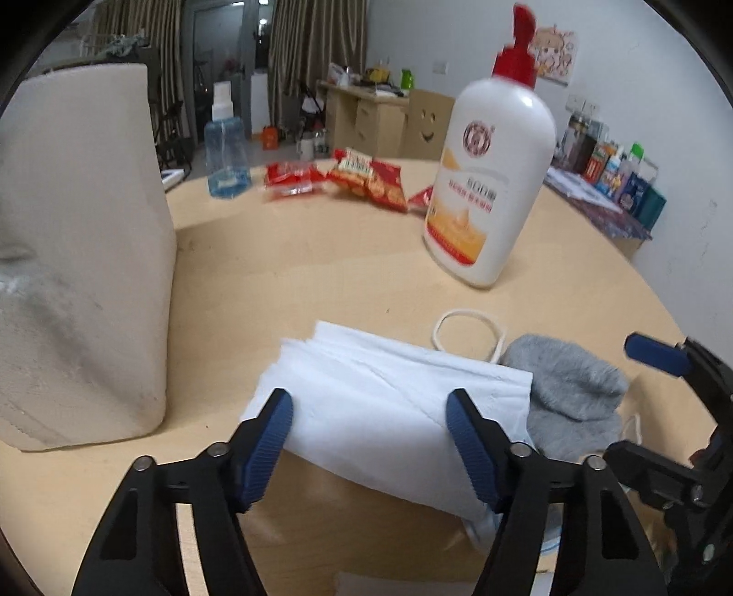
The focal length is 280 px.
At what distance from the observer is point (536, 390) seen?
124 millimetres

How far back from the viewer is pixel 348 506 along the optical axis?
4.01 inches

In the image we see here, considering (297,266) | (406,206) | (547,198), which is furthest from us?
(547,198)

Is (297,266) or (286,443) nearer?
(286,443)

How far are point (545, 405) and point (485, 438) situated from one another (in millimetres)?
75

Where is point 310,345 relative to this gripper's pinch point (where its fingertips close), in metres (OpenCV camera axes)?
(-0.030, -0.021, 0.013)

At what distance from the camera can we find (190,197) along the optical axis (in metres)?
0.257

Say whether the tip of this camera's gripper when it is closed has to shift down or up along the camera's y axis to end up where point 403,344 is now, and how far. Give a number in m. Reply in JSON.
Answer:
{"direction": "up", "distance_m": 0.022}

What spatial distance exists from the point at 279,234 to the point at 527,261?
9.06 inches

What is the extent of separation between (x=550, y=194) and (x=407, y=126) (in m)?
0.716

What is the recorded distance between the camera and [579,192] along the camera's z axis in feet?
1.626

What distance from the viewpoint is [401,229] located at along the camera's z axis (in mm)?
239

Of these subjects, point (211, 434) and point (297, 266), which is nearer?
point (211, 434)

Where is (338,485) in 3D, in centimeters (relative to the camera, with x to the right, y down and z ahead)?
(-1.3, 7.3, 10.8)

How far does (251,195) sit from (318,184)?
0.244 ft

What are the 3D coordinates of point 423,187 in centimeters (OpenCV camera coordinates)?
(6.5, -15.8, 30.9)

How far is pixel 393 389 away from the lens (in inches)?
4.91

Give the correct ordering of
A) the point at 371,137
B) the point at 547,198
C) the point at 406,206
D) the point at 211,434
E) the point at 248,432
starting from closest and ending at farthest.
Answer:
1. the point at 248,432
2. the point at 211,434
3. the point at 406,206
4. the point at 547,198
5. the point at 371,137

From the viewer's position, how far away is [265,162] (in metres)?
2.181

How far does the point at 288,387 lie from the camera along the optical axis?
0.128 meters

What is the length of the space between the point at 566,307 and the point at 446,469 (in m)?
0.188

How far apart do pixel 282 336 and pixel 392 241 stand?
0.402 feet

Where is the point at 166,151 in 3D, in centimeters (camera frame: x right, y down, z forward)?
(-188.5, -156.1, 177.1)

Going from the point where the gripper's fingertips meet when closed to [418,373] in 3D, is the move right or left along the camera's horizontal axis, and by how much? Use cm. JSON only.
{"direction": "right", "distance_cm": 2.4}

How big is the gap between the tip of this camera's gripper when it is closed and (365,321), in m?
0.051

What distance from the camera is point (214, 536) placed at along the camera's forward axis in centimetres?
4.1

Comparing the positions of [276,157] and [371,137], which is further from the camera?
[276,157]
